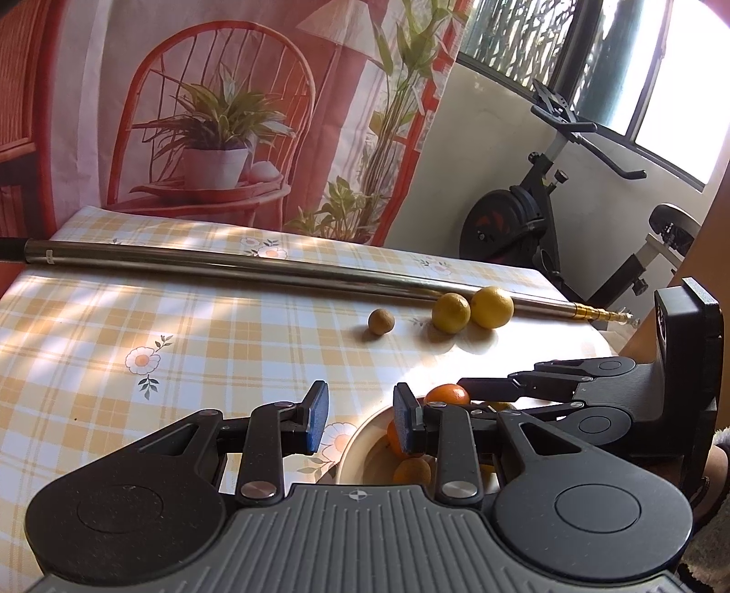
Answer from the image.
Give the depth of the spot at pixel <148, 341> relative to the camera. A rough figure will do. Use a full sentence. The distance from the camera to the spot at pixel <148, 341> is 26 cm.
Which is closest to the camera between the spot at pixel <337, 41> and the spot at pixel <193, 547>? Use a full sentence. Checking the spot at pixel <337, 41> against the spot at pixel <193, 547>, the one with less depth is the spot at pixel <193, 547>.
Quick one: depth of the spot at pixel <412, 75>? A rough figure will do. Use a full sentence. The z-distance from the camera to the spot at pixel <412, 75> is 78 cm.
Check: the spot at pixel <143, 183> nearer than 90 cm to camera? yes
